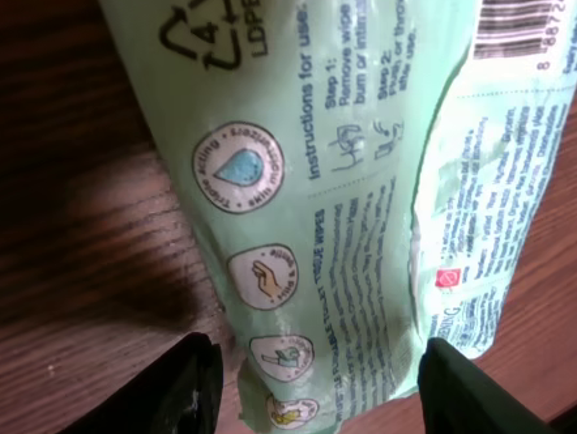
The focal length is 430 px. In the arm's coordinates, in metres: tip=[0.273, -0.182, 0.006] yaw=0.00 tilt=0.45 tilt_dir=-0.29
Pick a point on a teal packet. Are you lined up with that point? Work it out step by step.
Teal packet: at (355, 93)
Spot straight below the gripper: (313, 356)
Gap right in the picture ≈ 0.005 m
Gap up in the picture ≈ 0.060 m
Picture right, in the arm's axes = (cos(yaw), sin(yaw)) = (cos(0.00), sin(0.00)) = (1.000, 0.000)
Picture up, in the arm's axes = (-sin(yaw), cos(yaw)) = (0.000, 1.000)
Move = gap right · picture right + gap up · picture up = 0.005 · (1.000, 0.000) + 0.060 · (0.000, 1.000) = (0.005, 0.060) m
Target = tip + move = (0.273, -0.182) + (0.005, 0.060) = (0.278, -0.122) m
Distance to move = √(0.005² + 0.060²) = 0.060 m
Lined up (within 0.02 m)? 0.060 ≥ 0.02, so no
